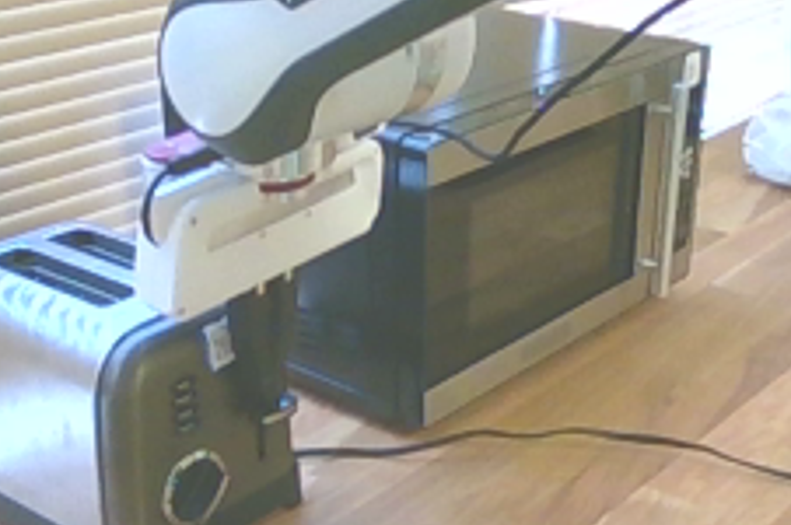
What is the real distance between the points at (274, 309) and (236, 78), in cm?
26.7
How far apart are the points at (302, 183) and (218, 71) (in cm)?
18.9
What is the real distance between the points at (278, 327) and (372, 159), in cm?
12.6
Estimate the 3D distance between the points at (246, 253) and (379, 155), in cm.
12.4
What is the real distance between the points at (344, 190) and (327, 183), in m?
0.018
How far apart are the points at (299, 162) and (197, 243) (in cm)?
7.7
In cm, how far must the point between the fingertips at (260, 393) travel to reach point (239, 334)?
5.5
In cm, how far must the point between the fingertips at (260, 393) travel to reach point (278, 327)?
5.6
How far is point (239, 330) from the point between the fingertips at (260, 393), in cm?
5.8
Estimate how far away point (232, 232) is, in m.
0.850
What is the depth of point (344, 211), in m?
0.929
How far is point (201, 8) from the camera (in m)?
0.677
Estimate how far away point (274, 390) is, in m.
0.955
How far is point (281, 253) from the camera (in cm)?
89.2
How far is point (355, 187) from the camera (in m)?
0.929
